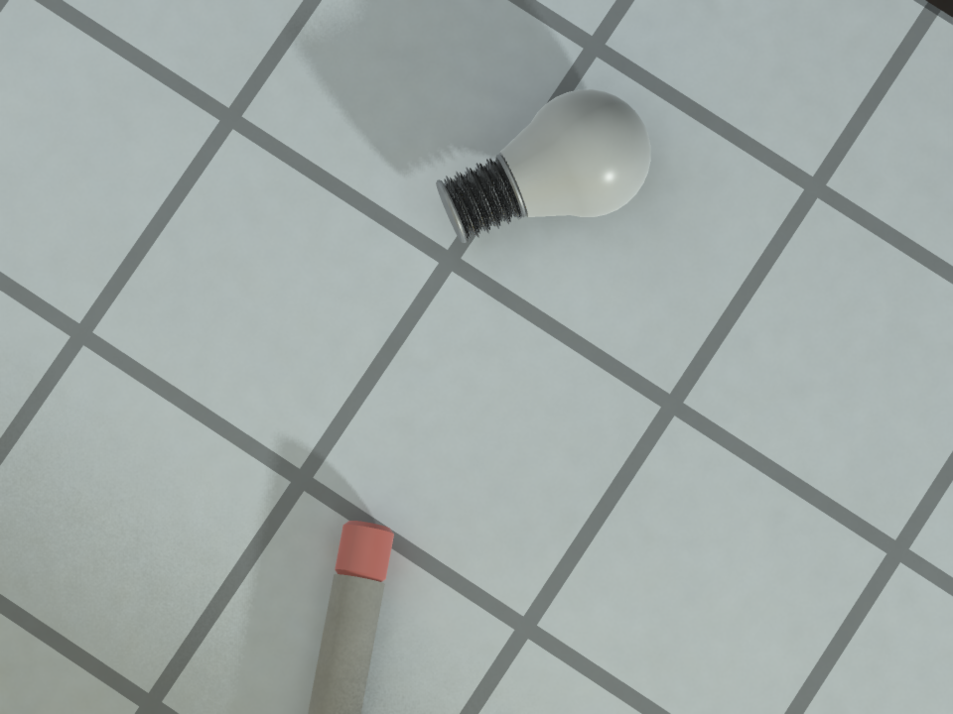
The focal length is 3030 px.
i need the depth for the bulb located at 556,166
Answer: 58.7 cm
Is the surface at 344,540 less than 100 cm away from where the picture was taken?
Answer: yes
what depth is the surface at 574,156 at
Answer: 58.6 cm
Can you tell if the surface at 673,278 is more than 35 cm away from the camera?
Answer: yes
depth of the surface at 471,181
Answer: 59.3 cm
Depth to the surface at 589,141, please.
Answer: 58.5 cm
